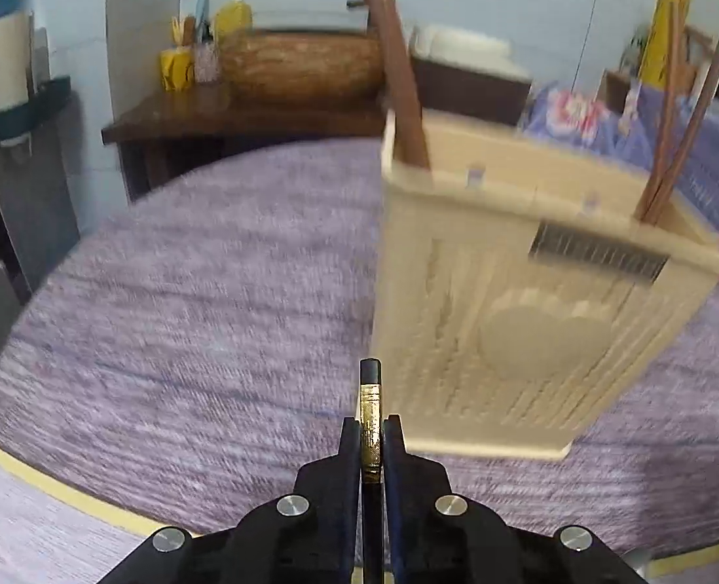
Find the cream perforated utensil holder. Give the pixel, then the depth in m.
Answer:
(522, 306), 0.132 m

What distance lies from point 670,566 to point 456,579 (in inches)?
8.70

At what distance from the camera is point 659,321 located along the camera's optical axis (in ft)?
0.418

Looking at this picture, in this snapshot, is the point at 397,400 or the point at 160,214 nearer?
the point at 397,400

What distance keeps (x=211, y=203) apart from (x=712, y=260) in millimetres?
406

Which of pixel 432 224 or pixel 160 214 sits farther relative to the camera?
pixel 160 214

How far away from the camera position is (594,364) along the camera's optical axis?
14.9 cm

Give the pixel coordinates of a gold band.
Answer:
[369,411]

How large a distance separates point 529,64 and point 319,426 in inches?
47.75

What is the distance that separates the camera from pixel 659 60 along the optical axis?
74.3 centimetres

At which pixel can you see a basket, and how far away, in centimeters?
(299, 61), 62.4 centimeters

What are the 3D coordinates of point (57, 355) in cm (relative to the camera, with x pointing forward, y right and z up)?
(22.6, -21.7, -4.0)

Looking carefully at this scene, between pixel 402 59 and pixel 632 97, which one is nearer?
pixel 402 59

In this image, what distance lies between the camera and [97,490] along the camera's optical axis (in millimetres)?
164

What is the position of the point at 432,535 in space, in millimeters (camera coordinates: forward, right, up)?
(66, 14, -46)

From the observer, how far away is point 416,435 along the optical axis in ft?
0.669

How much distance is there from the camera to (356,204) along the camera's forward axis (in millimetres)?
406

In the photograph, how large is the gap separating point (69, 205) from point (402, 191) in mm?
990

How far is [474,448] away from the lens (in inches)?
8.12

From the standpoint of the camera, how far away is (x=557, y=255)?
0.380 feet
